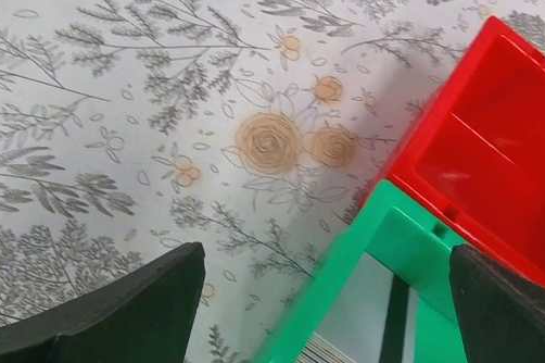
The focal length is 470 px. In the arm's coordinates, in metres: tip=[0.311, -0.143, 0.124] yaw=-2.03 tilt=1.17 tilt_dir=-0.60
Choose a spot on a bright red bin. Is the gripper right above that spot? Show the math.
Bright red bin: pixel (516, 158)
Going straight down, the gripper lands at: (263, 285)
Offset right in the picture ~ 0.172 m
Offset up in the picture ~ 0.092 m
Picture right, in the arm's axes = (cos(yaw), sin(yaw)) = (cos(-2.03), sin(-2.03)) = (-0.443, -0.896)
Picture up, in the arm's axes = (-sin(yaw), cos(yaw)) = (0.896, -0.443)
Move = offset right * picture right + offset up * picture up = 0.172 * (-0.443, -0.896) + 0.092 * (0.896, -0.443) = (0.006, -0.195) m
New position = tip + move = (0.311, -0.143) + (0.006, -0.195) = (0.317, -0.338) m
Length of the move = sqrt(0.006**2 + (-0.195)**2) = 0.195 m
Lined up (within 0.02 m)? 0.195 >= 0.02, so no
